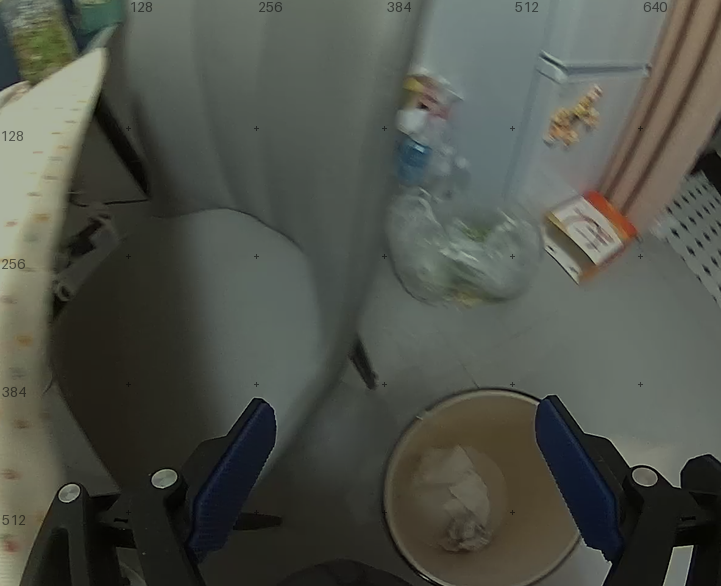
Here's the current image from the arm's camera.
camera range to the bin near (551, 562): 11.5 inches
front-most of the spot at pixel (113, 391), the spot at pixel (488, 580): The spot at pixel (488, 580)
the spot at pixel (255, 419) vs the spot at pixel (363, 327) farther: The spot at pixel (363, 327)
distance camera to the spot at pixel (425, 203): 31.8 inches
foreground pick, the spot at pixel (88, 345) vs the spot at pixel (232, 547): The spot at pixel (88, 345)
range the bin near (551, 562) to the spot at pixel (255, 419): 15.8 inches
